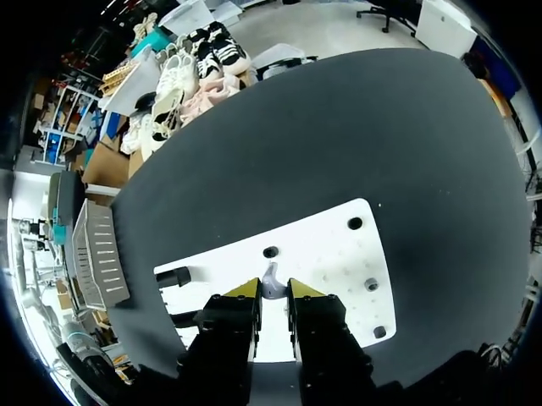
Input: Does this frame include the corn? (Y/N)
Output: N.
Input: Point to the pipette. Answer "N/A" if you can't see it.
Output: N/A
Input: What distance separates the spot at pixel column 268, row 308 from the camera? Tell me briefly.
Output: Estimated at 167 millimeters.
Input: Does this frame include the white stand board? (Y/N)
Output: Y.
